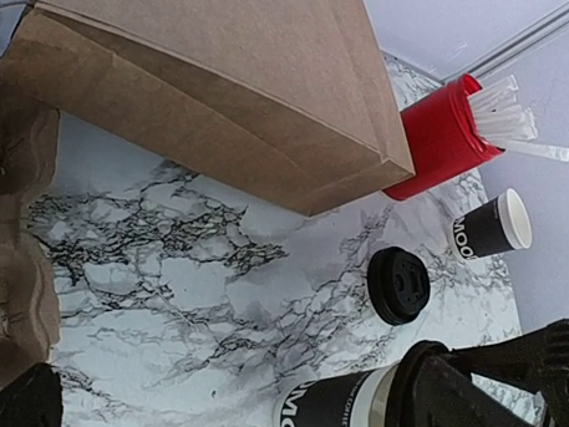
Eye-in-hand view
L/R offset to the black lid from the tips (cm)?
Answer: Right: 17.5 centimeters.
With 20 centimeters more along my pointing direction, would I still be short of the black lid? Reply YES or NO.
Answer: YES.
